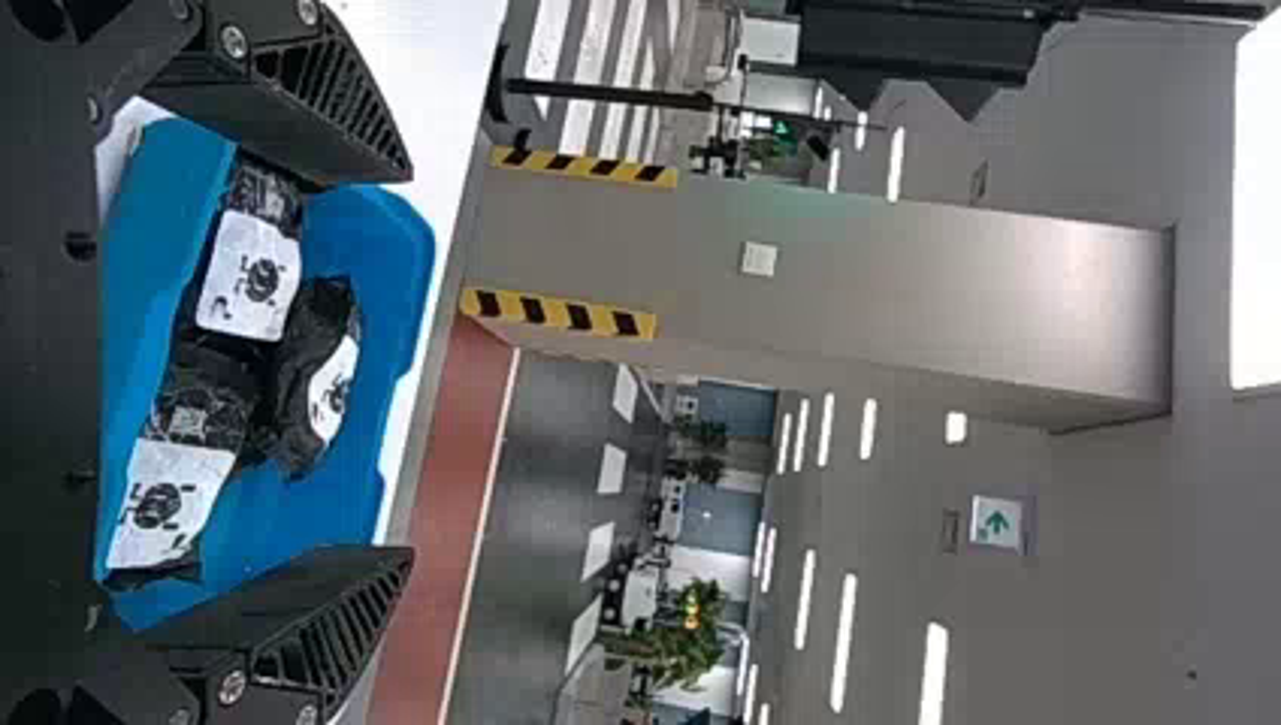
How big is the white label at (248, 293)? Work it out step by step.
Real size: about 6.5 cm
Opposite edges: (237, 334), (268, 223)
Size in the image = sqrt((268 - 237)^2 + (334 - 223)^2) = 115 px
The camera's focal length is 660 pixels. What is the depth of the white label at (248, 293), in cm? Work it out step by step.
Distance = focal length * real size / size in the image = 660 * 6.5 / 115 = 37.3 cm
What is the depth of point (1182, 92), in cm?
253.7
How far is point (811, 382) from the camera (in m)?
2.95
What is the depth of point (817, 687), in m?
7.26
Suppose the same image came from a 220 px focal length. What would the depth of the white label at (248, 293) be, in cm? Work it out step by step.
Distance = focal length * real size / size in the image = 220 * 6.5 / 115 = 12.4 cm
